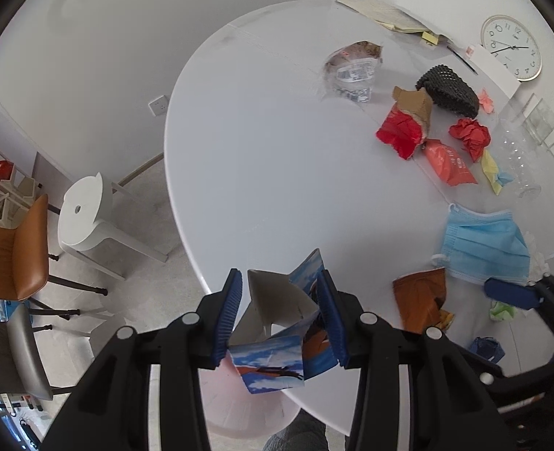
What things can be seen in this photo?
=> There is a white table with crumpled wrappers and other litter, a blue face mask, a clock, a white stool, some chairs and black gripper fingers.
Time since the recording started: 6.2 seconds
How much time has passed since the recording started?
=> 6.2 seconds.
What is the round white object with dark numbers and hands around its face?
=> It is an analog clock.
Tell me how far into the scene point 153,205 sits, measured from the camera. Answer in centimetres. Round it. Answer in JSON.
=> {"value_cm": 104}
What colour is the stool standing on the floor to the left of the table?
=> White.
